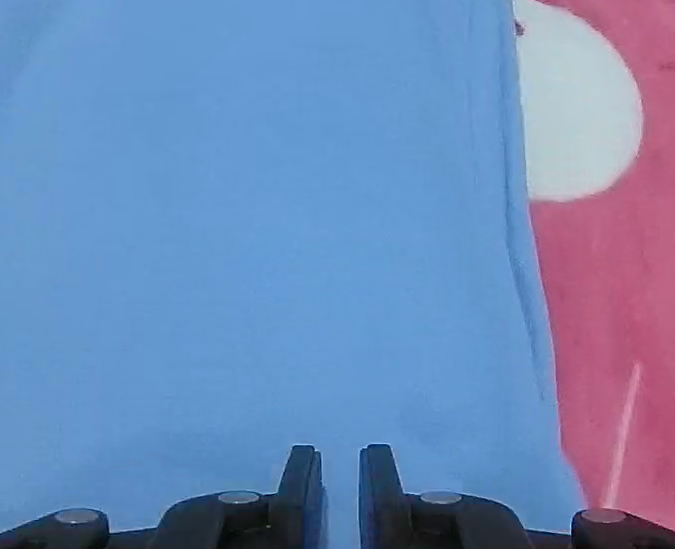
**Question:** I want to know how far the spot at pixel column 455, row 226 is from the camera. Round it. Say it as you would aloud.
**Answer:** twenty-two centimetres

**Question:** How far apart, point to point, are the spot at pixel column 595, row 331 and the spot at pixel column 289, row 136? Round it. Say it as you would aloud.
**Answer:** twelve centimetres

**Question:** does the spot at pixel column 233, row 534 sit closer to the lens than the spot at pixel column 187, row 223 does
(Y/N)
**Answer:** Y

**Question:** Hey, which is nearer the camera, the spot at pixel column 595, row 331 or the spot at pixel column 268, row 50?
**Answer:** the spot at pixel column 595, row 331

